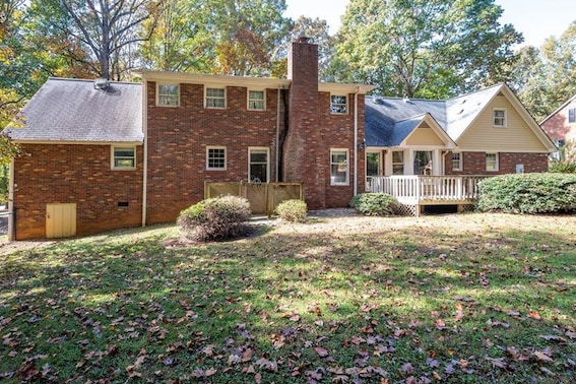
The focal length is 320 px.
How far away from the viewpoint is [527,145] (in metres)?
17.5

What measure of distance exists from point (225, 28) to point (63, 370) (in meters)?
28.1

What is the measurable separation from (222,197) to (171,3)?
2170cm

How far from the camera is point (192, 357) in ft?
12.0

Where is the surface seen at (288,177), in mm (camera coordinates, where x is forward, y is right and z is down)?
(14415, 20, -660)

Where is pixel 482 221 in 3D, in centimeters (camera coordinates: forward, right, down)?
(1026, 636, 98)

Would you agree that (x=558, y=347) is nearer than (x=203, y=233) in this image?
Yes

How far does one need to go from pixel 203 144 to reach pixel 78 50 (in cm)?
1523

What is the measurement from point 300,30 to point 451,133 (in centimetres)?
2178

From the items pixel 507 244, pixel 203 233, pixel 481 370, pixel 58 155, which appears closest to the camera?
pixel 481 370

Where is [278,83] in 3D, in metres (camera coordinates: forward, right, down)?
(14.79, -0.40, -4.97)

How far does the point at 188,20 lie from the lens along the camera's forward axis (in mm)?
26432

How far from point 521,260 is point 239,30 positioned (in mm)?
26692

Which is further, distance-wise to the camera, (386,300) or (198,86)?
(198,86)

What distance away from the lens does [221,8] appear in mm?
27438

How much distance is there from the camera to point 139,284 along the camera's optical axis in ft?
19.9

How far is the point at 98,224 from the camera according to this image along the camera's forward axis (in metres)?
13.5

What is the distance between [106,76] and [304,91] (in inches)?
551

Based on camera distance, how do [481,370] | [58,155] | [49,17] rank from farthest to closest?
1. [49,17]
2. [58,155]
3. [481,370]

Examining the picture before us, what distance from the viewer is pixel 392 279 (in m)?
5.46

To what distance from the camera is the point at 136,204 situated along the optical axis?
45.2 feet

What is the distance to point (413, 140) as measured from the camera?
15.3 m

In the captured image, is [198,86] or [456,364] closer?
[456,364]
